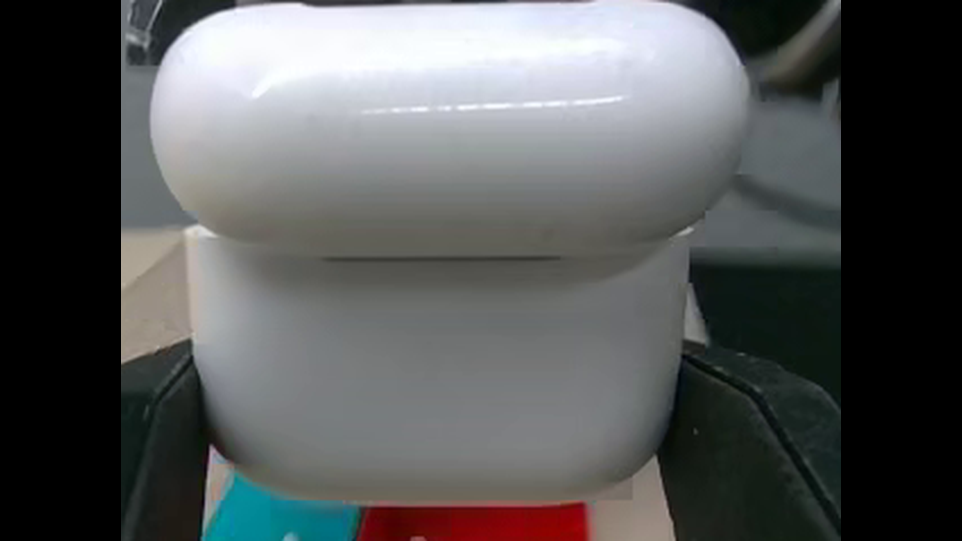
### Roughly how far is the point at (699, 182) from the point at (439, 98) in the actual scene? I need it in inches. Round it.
1 in

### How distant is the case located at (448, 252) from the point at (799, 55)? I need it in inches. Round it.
10 in

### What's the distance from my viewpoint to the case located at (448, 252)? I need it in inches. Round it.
3 in

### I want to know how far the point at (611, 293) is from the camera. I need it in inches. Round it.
3 in

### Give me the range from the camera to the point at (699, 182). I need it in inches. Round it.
3 in

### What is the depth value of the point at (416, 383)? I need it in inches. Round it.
3 in

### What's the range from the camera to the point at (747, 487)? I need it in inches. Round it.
3 in

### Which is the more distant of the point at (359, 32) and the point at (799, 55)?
the point at (799, 55)

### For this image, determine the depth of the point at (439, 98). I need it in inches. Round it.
3 in

